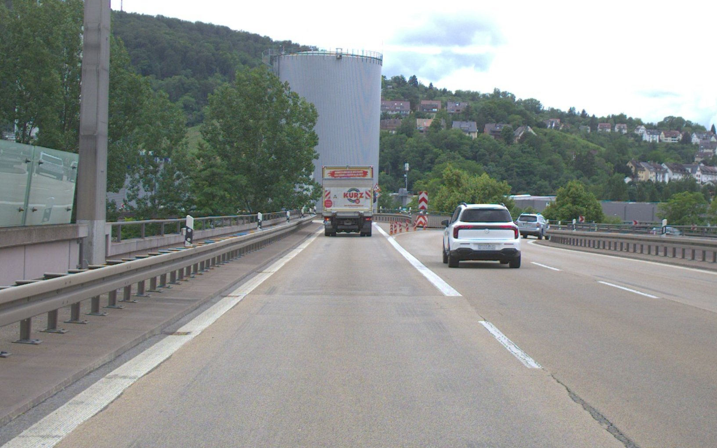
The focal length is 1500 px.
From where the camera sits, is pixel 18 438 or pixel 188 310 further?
pixel 188 310

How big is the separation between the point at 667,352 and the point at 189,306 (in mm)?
7876

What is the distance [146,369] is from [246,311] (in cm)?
812

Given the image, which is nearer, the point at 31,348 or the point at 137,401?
the point at 137,401

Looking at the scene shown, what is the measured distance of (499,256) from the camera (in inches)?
1489

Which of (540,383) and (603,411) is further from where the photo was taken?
(540,383)

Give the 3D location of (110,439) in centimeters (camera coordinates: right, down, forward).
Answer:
(-157, 136, 956)

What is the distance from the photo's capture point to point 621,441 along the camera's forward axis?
9.67 m

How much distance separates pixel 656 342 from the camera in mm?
17365

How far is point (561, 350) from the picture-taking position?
16.0m

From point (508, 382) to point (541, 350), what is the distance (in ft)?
10.0

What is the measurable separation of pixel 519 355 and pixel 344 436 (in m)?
5.95

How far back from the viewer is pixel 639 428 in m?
10.3

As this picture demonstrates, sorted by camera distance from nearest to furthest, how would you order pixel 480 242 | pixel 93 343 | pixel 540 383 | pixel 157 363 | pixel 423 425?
pixel 423 425, pixel 540 383, pixel 157 363, pixel 93 343, pixel 480 242

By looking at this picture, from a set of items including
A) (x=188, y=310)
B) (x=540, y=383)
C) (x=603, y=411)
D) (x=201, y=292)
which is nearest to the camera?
(x=603, y=411)

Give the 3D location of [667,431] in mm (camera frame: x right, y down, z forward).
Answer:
(2090, 1394, 10182)

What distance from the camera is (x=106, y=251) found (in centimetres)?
2294

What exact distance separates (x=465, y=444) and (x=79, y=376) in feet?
13.6

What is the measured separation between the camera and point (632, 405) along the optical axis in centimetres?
1150

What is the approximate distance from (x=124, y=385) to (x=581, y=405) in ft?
12.4

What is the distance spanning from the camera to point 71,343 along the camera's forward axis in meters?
15.0

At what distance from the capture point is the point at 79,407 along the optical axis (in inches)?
436

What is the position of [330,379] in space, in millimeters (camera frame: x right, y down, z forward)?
(-245, 1350, 13158)
